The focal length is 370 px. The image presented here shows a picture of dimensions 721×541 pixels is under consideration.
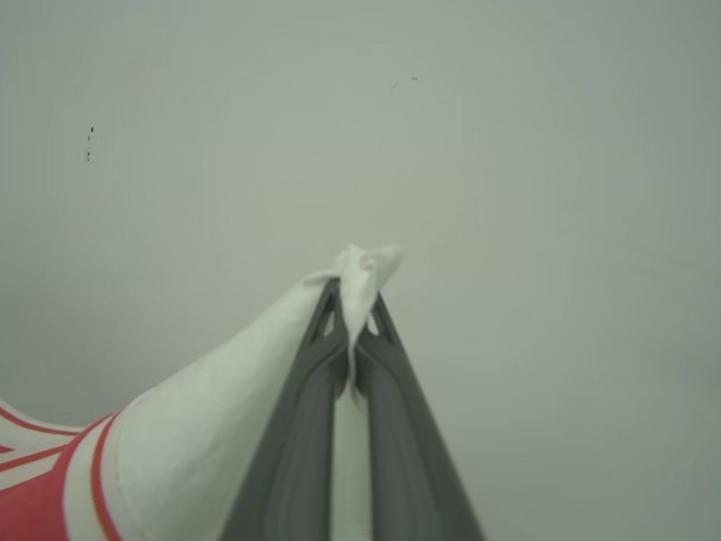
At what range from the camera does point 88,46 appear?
388mm

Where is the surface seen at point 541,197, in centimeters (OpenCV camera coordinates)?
(16.3, -6.6, 33.1)

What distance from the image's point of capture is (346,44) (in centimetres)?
34.4

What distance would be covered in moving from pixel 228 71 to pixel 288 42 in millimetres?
69

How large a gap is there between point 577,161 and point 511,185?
0.057m

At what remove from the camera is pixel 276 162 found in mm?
381

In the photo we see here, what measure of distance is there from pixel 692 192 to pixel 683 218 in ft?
0.071

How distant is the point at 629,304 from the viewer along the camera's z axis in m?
0.323

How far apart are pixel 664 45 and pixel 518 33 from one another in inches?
4.60

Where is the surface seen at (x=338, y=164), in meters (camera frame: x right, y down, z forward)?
(-0.023, -0.107, 0.366)

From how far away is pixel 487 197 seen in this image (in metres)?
0.342

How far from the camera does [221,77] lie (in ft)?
1.218

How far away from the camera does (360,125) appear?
353 mm

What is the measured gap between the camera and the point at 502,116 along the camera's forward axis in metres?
0.327

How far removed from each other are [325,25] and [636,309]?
0.388 m

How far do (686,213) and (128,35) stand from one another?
0.574 meters

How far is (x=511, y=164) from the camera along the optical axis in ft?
1.090

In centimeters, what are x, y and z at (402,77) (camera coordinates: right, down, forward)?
(3.9, -18.1, 33.9)
